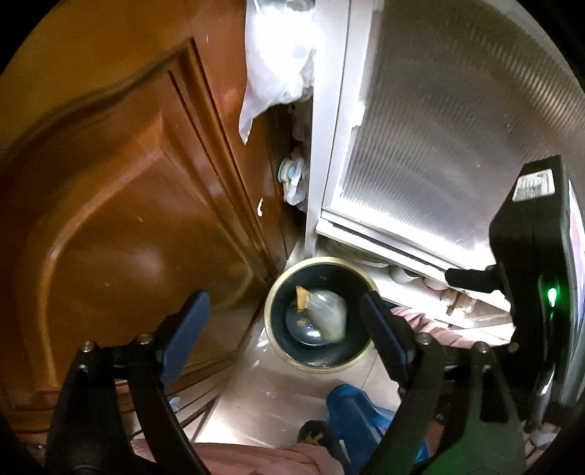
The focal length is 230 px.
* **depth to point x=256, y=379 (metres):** 0.618
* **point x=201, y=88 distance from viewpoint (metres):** 0.106
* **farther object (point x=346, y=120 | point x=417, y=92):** point x=346, y=120
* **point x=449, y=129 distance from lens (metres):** 0.120
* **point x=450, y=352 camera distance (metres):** 0.062
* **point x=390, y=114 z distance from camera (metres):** 0.140
